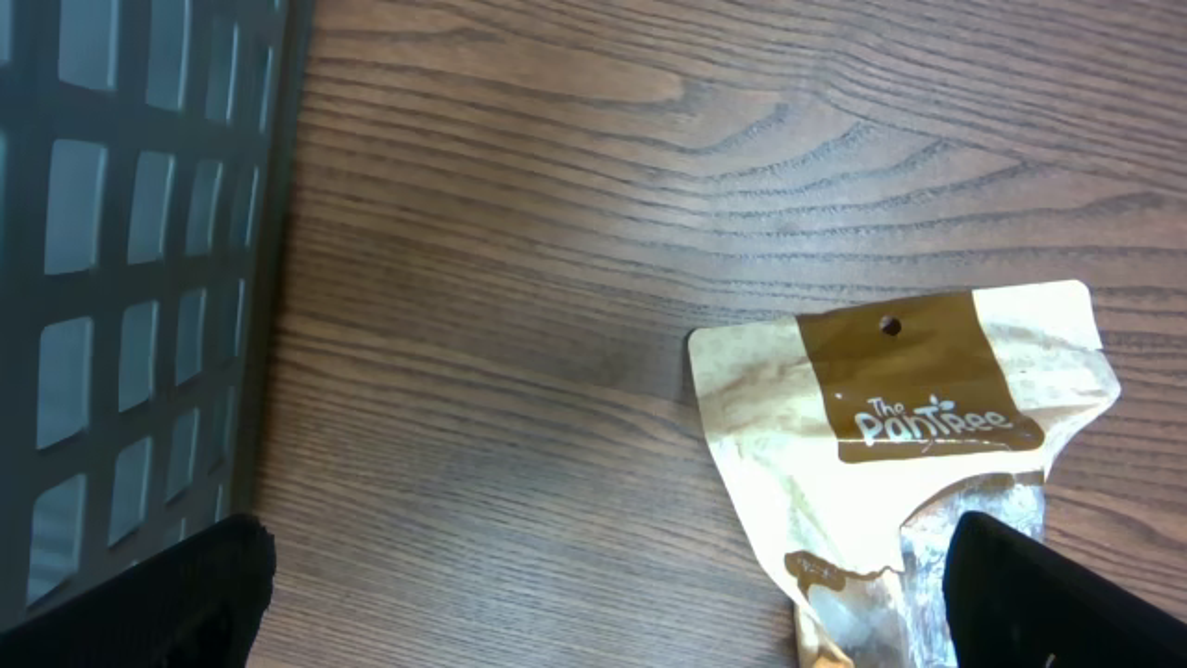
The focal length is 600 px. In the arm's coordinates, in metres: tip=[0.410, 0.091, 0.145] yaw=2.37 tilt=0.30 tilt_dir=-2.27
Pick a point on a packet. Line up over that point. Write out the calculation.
Packet: at (896, 411)
Going straight down, the gripper lands at: (603, 362)
Error right in the picture ≈ 0.105 m
Error up in the picture ≈ -0.011 m
Picture right, in the arm's axes = (cos(yaw), sin(yaw)) = (cos(2.37), sin(2.37)) = (-0.717, 0.697)
Picture up, in the arm's axes = (-sin(yaw), cos(yaw)) = (-0.697, -0.717)
Move = error right × picture right + error up × picture up = 0.105 × (-0.717, 0.697) + (-0.011) × (-0.697, -0.717) = (-0.068, 0.081) m
Target = tip + move = (0.410, 0.091) + (-0.068, 0.081) = (0.342, 0.172) m
Length of the move = √((-0.068)² + 0.081²) = 0.106 m
Lined up to begin with (within 0.02 m)? 0.106 ≥ 0.02, so no
